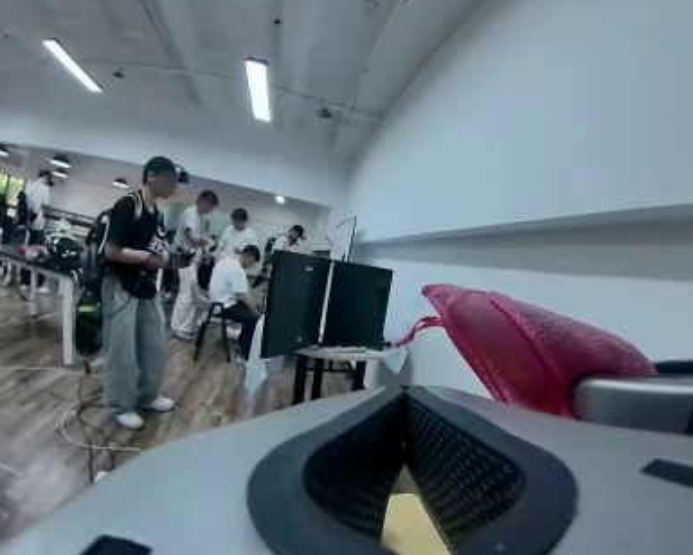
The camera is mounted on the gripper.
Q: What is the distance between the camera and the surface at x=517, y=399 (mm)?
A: The camera is 117 millimeters from the surface at x=517, y=399.
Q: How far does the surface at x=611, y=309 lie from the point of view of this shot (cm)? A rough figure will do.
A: Depth: 58 centimeters.
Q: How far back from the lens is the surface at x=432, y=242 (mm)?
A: Depth: 1759 millimeters.
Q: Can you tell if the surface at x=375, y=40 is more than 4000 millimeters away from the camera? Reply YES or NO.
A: NO
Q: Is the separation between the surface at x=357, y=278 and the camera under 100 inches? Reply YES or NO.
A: YES
